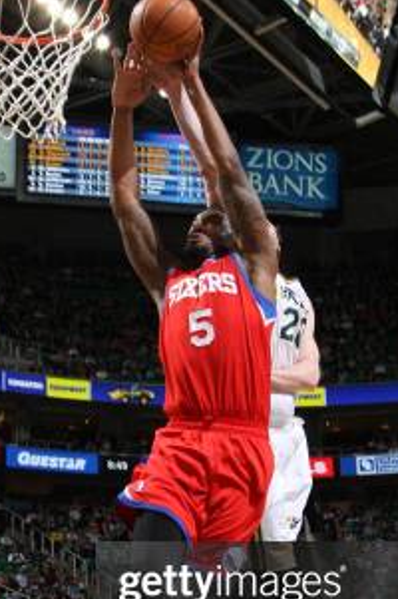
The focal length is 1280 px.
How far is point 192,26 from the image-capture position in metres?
3.59

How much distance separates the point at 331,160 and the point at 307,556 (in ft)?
66.3

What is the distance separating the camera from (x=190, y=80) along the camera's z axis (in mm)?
3653

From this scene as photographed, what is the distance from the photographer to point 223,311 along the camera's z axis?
12.1ft

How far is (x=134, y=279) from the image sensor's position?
124 ft

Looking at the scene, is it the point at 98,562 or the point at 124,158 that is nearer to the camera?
the point at 124,158

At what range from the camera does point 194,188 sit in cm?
2398

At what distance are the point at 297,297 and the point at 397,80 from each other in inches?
156

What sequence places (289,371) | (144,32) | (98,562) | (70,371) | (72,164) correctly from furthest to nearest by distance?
1. (70,371)
2. (98,562)
3. (72,164)
4. (289,371)
5. (144,32)

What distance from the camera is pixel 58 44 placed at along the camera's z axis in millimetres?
11525

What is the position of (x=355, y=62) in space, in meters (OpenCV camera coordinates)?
(0.91, -1.38, 7.62)

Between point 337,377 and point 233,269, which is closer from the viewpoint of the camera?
point 233,269

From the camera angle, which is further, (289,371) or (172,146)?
(172,146)

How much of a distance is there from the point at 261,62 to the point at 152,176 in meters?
6.28

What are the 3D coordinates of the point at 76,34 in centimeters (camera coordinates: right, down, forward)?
(-110, -236, 1169)

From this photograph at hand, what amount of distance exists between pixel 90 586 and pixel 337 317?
1223 centimetres

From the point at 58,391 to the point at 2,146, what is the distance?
10.2 metres

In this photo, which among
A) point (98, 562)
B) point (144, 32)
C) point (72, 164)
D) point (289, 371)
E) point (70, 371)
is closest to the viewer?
point (144, 32)

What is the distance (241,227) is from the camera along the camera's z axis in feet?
12.5

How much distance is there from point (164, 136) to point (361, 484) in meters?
15.8

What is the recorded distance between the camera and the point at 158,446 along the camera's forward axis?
3.66 m

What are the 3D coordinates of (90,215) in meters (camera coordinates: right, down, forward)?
(-3.19, -2.45, 38.06)

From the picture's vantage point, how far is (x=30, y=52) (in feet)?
40.7
